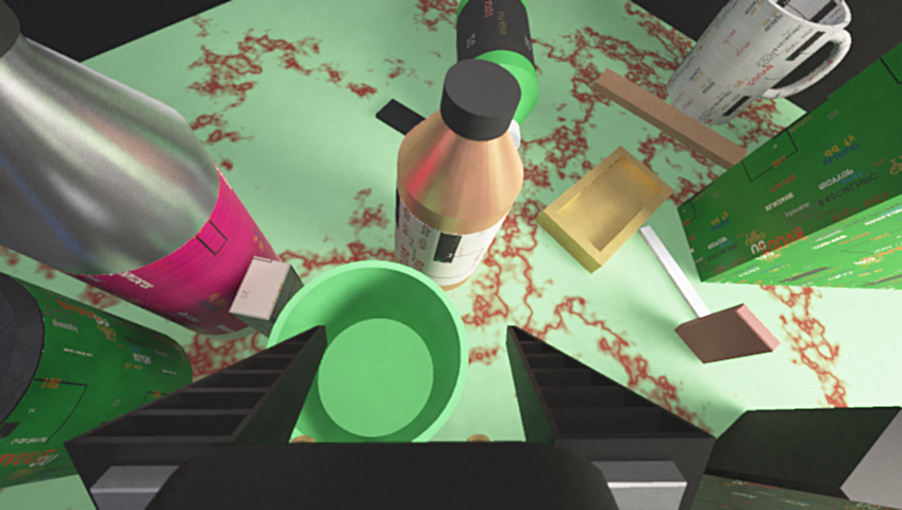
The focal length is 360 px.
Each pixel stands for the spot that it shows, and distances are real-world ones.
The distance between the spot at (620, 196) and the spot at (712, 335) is 5 inches.
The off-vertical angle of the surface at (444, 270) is 0°.
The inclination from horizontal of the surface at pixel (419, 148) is 58°.
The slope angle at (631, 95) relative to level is 1°.
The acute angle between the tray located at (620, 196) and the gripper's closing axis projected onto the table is 43°.
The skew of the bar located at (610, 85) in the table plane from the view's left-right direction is 35°.
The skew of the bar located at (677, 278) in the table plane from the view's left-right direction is 66°.
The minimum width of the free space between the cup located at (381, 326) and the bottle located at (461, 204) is 1 inch.
